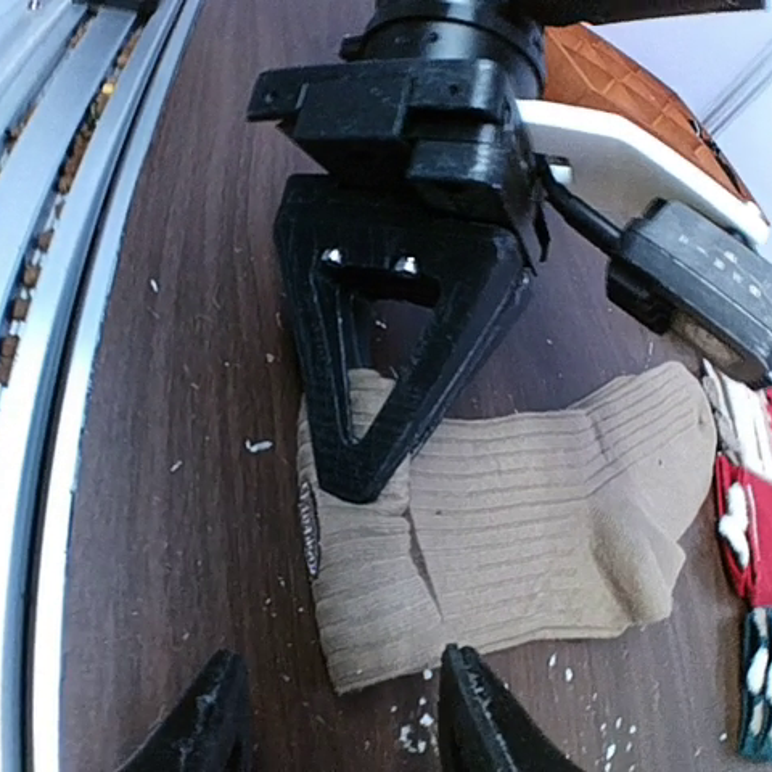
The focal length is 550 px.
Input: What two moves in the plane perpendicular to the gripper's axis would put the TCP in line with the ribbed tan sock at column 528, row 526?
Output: It's 6.6 centimeters to the right and 3.1 centimeters down.
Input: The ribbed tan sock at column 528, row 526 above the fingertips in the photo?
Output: Yes.
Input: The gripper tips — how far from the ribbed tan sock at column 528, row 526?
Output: Distance is 10.9 centimeters.
